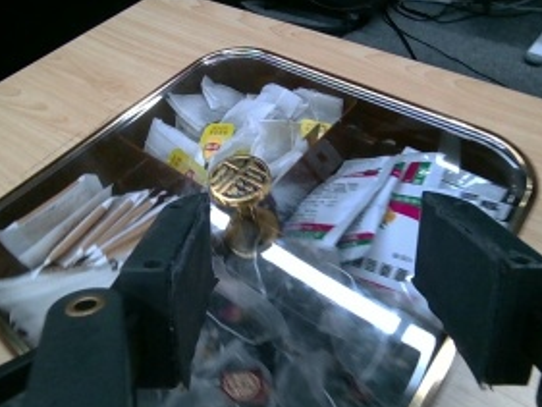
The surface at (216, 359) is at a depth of 7.7 in.
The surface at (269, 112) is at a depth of 11.6 in.
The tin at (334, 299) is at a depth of 7.9 in.
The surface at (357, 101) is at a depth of 11.6 in.
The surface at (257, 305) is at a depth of 8.1 in.
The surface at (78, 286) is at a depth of 8.8 in.
